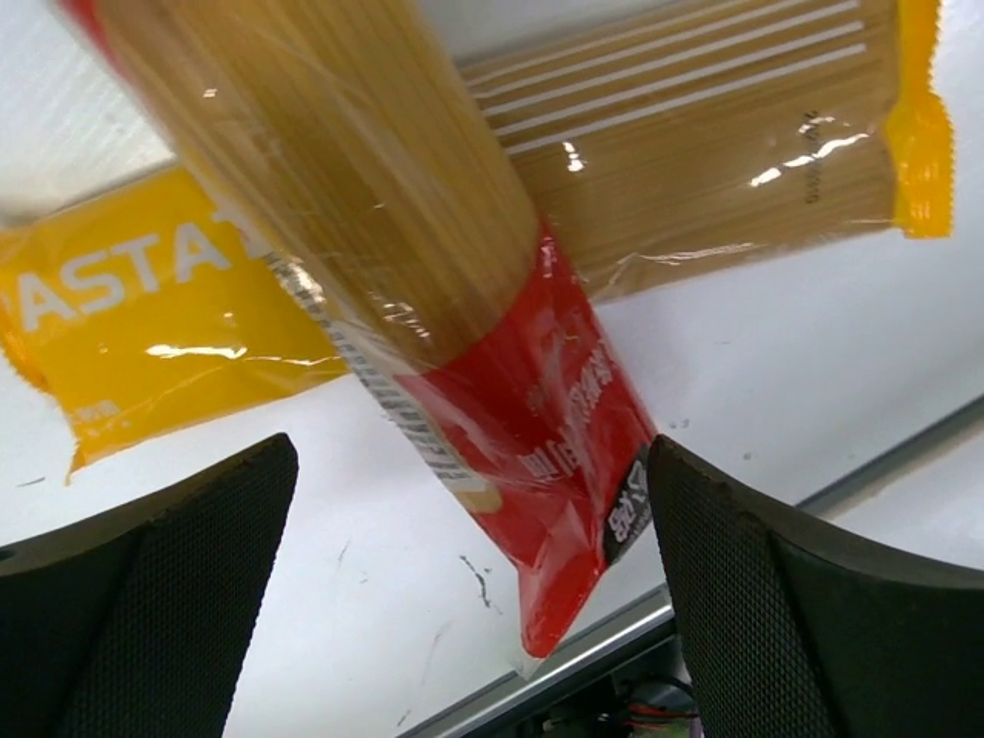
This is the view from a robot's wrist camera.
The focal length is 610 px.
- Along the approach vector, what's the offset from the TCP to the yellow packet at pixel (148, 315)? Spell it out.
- Four centimetres
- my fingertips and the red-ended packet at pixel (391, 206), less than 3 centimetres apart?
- No
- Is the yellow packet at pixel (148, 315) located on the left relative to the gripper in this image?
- Yes
